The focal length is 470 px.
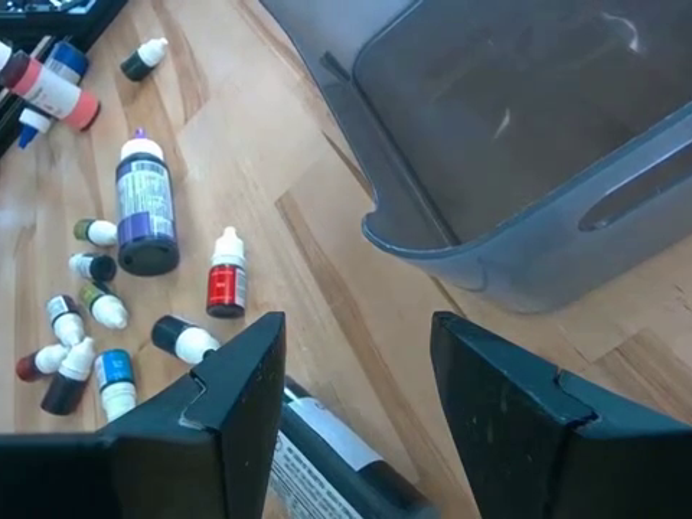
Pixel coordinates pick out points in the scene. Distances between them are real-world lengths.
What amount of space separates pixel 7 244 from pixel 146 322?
0.280 meters

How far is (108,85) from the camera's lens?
1.476ft

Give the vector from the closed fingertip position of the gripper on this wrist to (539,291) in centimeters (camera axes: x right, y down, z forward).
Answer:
(5.1, -0.8, 3.1)

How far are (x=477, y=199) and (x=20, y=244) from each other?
1.425 feet

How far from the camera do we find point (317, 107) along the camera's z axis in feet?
0.871

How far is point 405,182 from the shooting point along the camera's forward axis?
0.210m

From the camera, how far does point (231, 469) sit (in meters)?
0.061

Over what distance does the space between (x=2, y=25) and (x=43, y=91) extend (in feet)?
0.496

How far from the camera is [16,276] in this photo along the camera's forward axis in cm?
40.8

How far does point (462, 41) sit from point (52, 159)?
1.397 feet

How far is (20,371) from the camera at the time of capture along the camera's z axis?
1.030ft

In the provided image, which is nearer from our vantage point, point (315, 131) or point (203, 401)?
point (203, 401)

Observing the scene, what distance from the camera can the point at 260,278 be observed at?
24.0 centimetres

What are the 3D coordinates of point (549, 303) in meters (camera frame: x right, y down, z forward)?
(0.065, 0.014, 0.153)

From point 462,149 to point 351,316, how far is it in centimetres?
8.6

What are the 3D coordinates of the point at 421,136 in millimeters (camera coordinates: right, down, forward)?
(35, -57, 217)

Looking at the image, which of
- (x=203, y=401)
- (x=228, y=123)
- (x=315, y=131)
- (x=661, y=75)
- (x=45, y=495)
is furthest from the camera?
(x=228, y=123)

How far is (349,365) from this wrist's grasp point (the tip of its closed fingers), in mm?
89

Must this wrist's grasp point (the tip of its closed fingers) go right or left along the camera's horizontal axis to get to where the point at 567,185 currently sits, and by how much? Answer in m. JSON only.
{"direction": "right", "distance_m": 0.036}

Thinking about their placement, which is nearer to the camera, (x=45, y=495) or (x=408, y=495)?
(x=45, y=495)

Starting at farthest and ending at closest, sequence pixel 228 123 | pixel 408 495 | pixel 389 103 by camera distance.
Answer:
pixel 228 123
pixel 389 103
pixel 408 495

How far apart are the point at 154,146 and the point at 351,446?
0.254 metres

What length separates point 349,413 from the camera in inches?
7.35

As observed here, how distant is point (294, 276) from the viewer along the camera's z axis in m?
0.228

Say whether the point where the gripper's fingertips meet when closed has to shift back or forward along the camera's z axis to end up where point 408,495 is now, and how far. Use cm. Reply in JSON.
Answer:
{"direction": "forward", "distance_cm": 3.4}

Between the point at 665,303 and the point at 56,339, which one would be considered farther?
the point at 56,339

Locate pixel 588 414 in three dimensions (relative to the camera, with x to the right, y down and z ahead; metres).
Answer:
(0.032, 0.020, 0.063)
